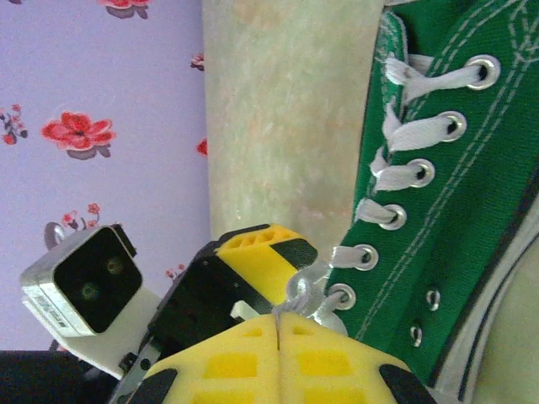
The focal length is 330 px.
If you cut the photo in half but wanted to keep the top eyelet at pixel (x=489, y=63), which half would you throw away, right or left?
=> left
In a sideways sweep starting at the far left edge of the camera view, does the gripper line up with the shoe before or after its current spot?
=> after
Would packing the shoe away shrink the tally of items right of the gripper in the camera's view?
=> yes
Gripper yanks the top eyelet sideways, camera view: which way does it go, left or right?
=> left
